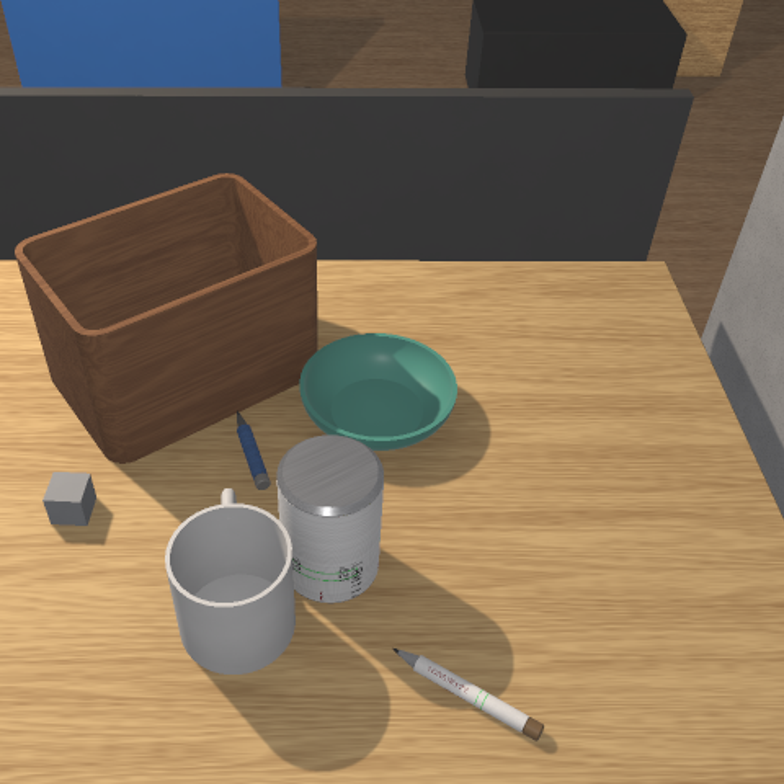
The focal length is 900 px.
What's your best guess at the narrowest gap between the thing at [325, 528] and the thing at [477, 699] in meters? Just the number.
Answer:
0.050
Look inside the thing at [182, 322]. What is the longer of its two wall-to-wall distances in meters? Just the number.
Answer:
0.206
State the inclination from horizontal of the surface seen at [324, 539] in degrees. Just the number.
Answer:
90
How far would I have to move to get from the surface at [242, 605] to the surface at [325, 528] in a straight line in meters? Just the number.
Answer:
0.076
